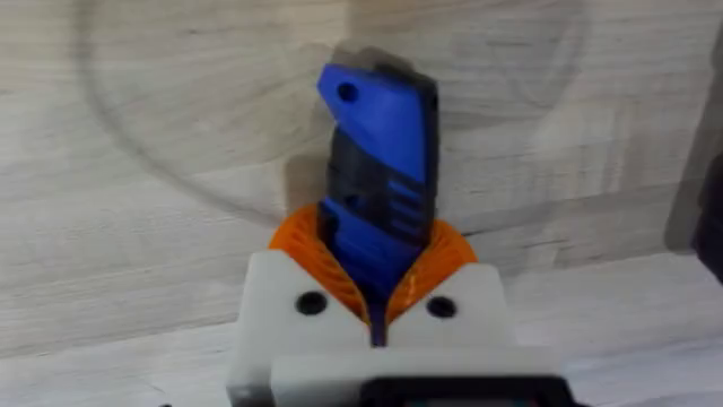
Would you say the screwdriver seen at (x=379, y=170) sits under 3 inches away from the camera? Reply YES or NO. NO
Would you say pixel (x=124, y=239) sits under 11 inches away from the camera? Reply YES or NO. YES
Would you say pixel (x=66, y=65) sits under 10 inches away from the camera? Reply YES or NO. YES
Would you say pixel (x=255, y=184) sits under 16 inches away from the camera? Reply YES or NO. YES
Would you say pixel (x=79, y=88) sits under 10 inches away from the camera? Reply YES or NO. YES
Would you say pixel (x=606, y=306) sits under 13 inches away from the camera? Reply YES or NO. YES
